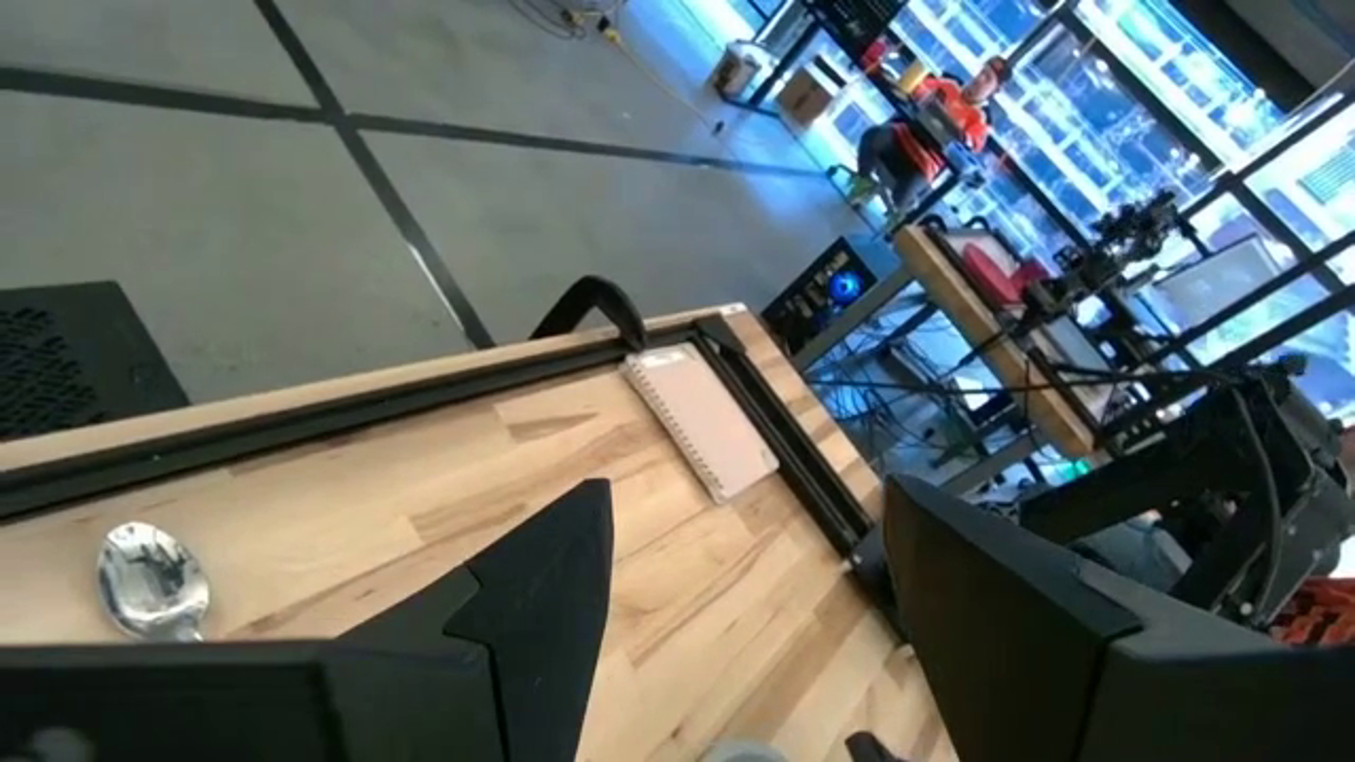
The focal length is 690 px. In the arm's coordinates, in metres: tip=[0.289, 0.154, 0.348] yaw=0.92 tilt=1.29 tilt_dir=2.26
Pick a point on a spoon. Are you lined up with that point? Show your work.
Spoon: pixel (153, 581)
Where the gripper would land if lowered vertically: below the picture
Offset right in the picture ≈ -0.088 m
Offset up in the picture ≈ 0.127 m
Picture right, in the arm's axes = (cos(yaw), sin(yaw)) = (cos(0.92), sin(0.92)) = (0.606, 0.796)
Picture up, in the arm's axes = (-sin(yaw), cos(yaw)) = (-0.796, 0.606)
Move = offset right * picture right + offset up * picture up = -0.088 * (0.606, 0.796) + 0.127 * (-0.796, 0.606) = (-0.154, 0.007) m
Goal = tip + move = (0.289, 0.154) + (-0.154, 0.007) = (0.135, 0.161) m
Length of the move = sqrt((-0.154)^2 + 0.007^2) = 0.154 m
Lined up (within 0.02 m)? 0.154 >= 0.02, so no
